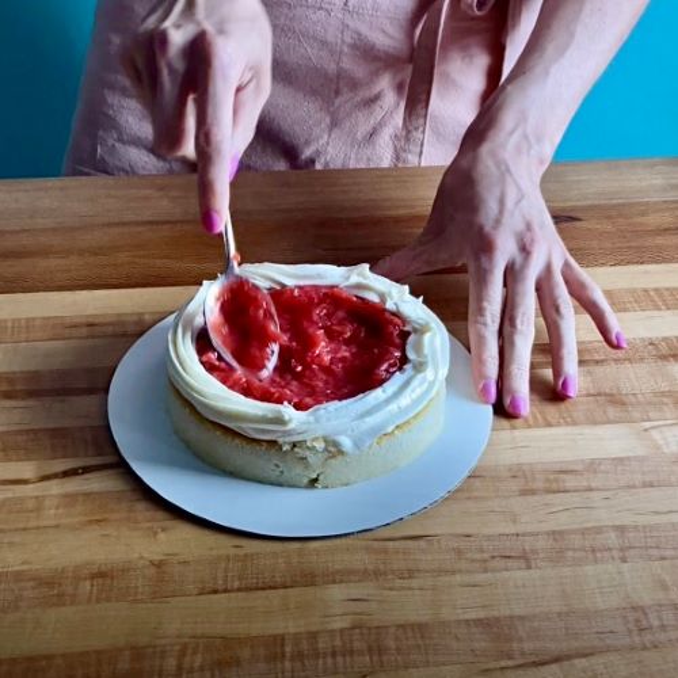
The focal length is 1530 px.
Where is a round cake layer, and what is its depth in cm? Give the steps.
Position in the image: (334, 414)
Endpoints: (171, 379), (448, 360)
Apparent span = √((448 − 171)² + (379 − 360)²) = 278 px
Actual span ≈ 14.7 cm
Depth = focal length × actual span / apparent span = 1530 × 14.7 / 278 = 80.9 cm
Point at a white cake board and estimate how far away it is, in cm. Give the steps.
Position in the image: (274, 501)
Endpoints: (117, 441), (467, 473)
Apparent span = √((467 − 117)² + (473 − 441)²) = 351 px
Actual span ≈ 18.8 cm
Depth = focal length × actual span / apparent span = 1530 × 18.8 / 351 = 81.9 cm
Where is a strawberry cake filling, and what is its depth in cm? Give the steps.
Position in the image: (307, 345)
Endpoints: (195, 345), (404, 345)
Apparent span = 404 − 195 = 209 px
Actual span ≈ 11.6 cm
Depth = focal length × actual span / apparent span = 1530 × 11.6 / 209 = 84.9 cm
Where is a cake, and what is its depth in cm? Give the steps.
Position in the image: (330, 391)
Endpoints: (170, 410), (446, 355)
Apparent span = √((446 − 170)² + (410 − 355)²) = 281 px
Actual span ≈ 15.2 cm
Depth = focal length × actual span / apparent span = 1530 × 15.2 / 281 = 82.8 cm
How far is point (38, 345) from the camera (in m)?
0.910
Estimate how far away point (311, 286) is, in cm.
88.6
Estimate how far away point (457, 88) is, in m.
1.101
